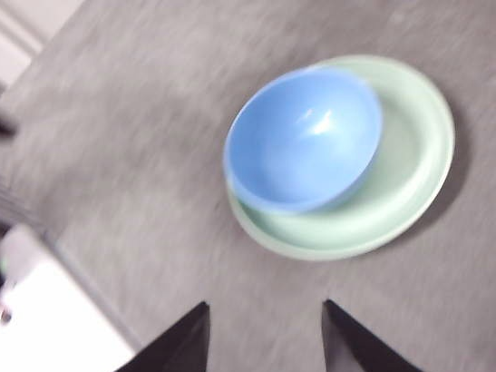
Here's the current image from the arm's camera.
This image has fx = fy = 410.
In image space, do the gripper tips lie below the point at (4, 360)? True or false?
False.
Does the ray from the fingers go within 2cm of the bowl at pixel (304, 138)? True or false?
False.
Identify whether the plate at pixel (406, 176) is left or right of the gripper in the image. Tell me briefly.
right
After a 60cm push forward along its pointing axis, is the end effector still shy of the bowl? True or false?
False.
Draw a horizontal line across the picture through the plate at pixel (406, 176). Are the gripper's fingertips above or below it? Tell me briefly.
The gripper's fingertips appear below the plate at pixel (406, 176) in the picture.
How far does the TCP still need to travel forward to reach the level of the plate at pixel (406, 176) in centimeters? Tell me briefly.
The plate at pixel (406, 176): 23.2cm.
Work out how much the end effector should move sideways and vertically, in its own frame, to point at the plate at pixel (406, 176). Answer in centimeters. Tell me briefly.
Go 12.1cm right and 2.2cm down.
